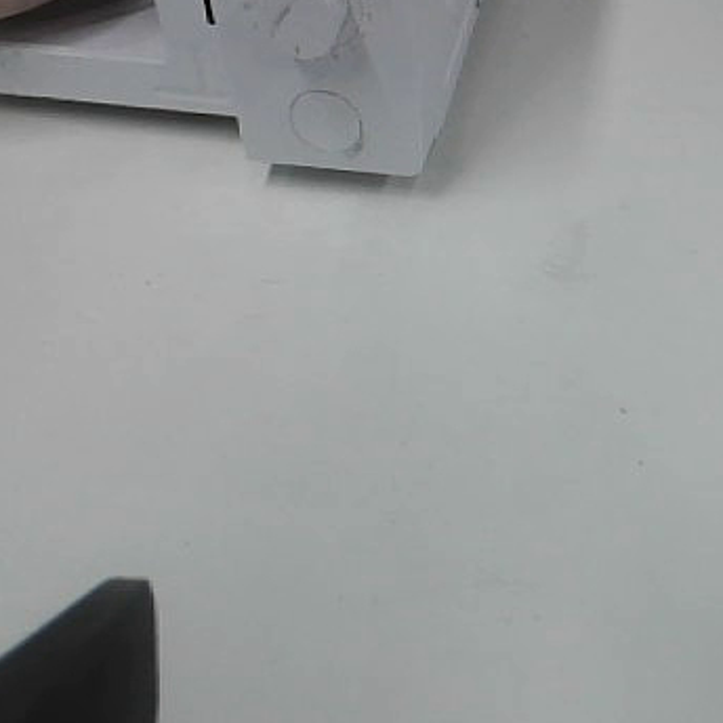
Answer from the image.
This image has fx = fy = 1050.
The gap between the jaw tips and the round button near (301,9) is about 0.379m.
